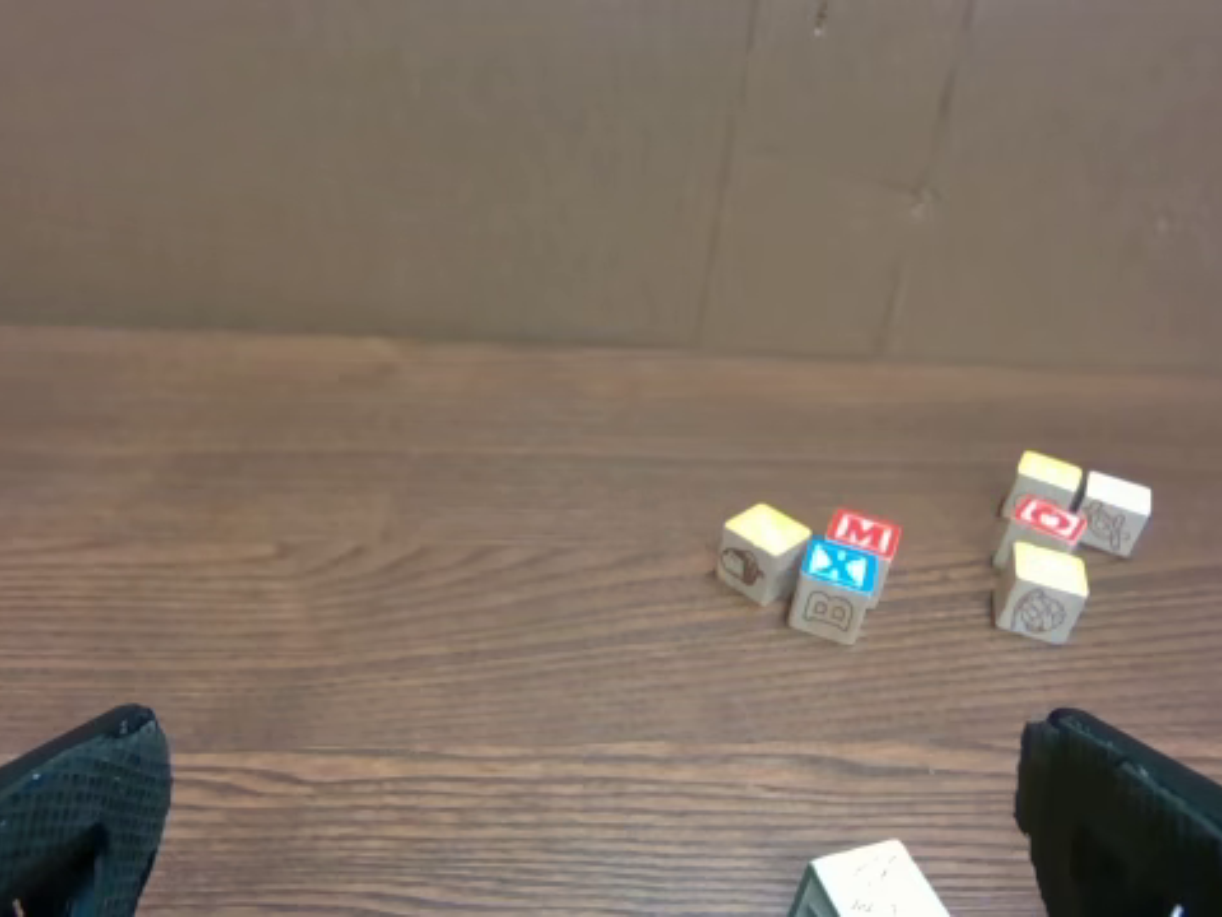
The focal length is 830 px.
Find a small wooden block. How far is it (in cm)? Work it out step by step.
Location: (1037, 602)
Opposite edges: (1028, 636), (1056, 552)
Apparent size = sqrt((1056 - 1028)^2 + (636 - 552)^2) = 89 px
Real size: about 4.1 cm
Distance from the camera = focal length * real size / apparent size = 830 * 4.1 / 89 = 38.2 cm
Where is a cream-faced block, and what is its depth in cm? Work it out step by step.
Location: (1118, 500)
Opposite edges: (1102, 548), (1123, 479)
Apparent size = sqrt((1123 - 1102)^2 + (548 - 479)^2) = 72 px
Real size: about 3.9 cm
Distance from the camera = focal length * real size / apparent size = 830 * 3.9 / 72 = 45.0 cm
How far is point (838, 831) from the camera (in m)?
0.28
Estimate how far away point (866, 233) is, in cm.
60.5
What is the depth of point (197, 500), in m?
0.41
